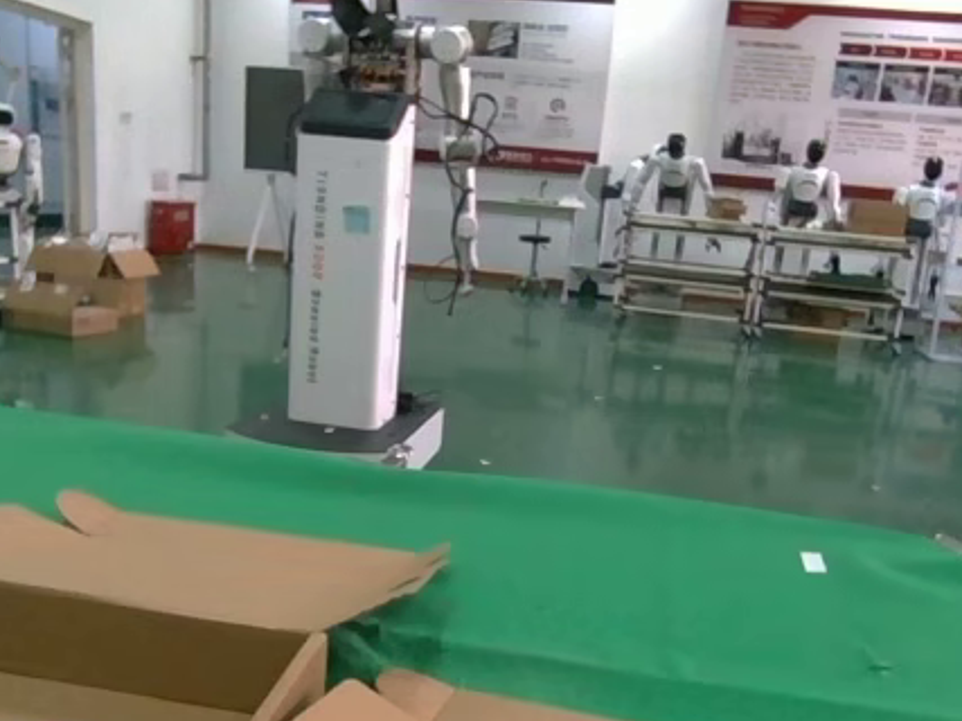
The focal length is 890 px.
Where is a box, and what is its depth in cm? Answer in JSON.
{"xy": [870, 217], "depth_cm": 587.1}
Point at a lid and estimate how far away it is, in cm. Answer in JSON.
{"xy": [154, 562], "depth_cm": 59.8}
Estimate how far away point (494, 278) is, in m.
6.713
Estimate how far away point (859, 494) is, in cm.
327.7
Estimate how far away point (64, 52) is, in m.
6.071
